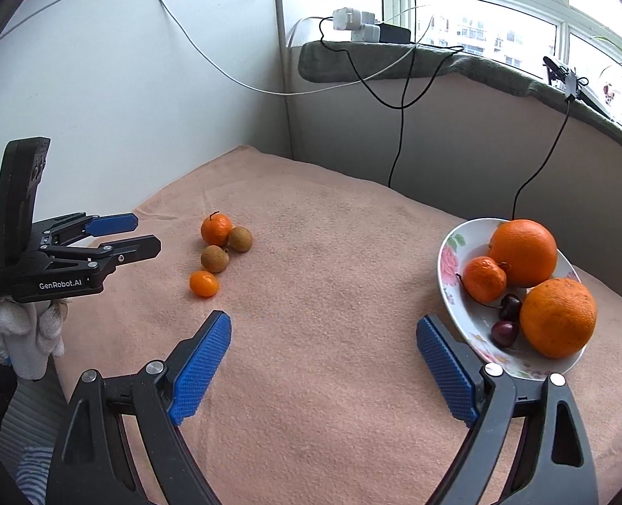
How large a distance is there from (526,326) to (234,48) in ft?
1.80

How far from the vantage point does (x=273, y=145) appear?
1.746ft

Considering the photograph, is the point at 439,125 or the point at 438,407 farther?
the point at 439,125

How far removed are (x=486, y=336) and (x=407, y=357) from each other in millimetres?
67

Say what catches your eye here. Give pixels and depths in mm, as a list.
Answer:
- tangerine (484, 279): 171 mm
- flowered plate (452, 258): 204 mm

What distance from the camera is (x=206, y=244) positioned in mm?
278

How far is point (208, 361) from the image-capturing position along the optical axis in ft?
0.28

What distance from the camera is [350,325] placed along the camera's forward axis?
19.8 cm

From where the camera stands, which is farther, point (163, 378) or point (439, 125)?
point (439, 125)

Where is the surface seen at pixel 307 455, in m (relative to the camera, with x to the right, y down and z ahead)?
(-0.004, 0.132, 0.128)

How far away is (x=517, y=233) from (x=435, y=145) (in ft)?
0.81

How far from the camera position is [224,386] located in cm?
16.6

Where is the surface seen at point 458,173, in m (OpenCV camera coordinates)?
(0.243, -0.130, 0.361)

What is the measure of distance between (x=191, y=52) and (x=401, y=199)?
1.283ft

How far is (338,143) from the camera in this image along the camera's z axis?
48.3 cm

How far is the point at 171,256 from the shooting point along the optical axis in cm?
26.7

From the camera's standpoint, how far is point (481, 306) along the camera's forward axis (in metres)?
0.18

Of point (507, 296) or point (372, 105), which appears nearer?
point (507, 296)
